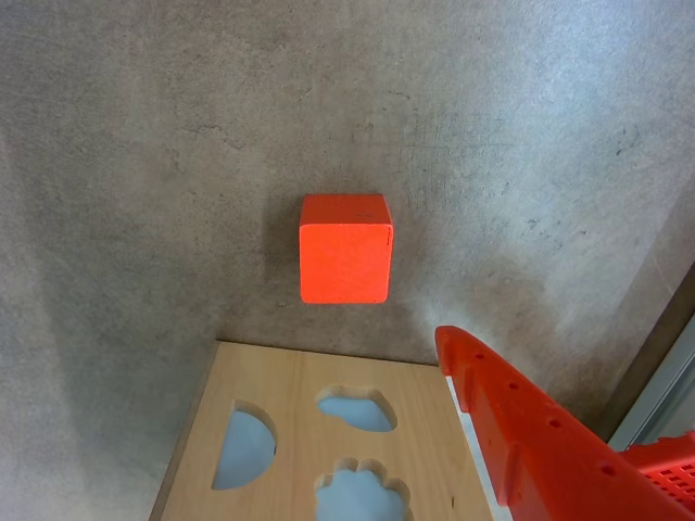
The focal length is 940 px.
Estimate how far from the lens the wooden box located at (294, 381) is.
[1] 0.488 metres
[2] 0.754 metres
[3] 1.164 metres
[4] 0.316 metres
[4] 0.316 metres
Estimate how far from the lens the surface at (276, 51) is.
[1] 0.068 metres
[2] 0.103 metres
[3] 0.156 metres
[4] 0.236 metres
[4] 0.236 metres
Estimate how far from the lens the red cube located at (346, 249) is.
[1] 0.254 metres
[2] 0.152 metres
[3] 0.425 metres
[1] 0.254 metres
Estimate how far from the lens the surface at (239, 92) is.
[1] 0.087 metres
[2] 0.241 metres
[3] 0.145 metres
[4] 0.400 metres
[2] 0.241 metres
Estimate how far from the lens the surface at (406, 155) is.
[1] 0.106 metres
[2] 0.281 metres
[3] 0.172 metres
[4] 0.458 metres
[2] 0.281 metres
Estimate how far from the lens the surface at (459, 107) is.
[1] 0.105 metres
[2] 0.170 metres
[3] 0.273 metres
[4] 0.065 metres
[3] 0.273 metres
